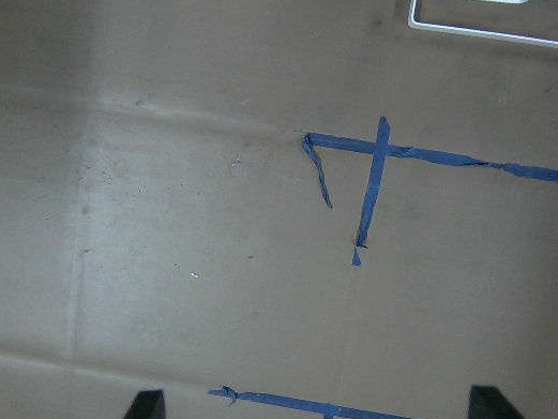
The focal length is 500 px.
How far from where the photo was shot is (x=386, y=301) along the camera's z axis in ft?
1.432

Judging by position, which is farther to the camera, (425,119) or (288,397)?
(288,397)

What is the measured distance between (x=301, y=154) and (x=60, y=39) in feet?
0.732

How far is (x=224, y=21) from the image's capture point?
1.335ft

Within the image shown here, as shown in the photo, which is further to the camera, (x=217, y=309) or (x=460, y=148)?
(x=217, y=309)

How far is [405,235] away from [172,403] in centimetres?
26.6

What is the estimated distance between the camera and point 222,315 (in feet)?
1.466

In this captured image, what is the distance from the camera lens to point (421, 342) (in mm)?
441

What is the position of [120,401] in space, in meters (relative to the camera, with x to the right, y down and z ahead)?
(-0.150, 0.181, 0.466)

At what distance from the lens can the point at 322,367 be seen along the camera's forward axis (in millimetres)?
449

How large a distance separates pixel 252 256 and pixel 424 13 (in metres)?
0.245

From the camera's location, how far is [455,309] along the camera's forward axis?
434mm

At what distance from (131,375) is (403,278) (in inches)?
10.47

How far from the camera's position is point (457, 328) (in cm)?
43.7

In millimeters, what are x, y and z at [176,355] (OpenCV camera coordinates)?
(-95, 134, 455)

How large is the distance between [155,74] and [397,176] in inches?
8.67

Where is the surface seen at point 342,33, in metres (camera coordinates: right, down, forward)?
(0.051, -0.142, 0.403)

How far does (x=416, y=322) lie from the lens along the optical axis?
0.438 meters

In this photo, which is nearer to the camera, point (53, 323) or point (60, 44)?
point (60, 44)

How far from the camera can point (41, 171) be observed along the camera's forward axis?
1.425 feet

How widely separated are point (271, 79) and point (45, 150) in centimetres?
20.5
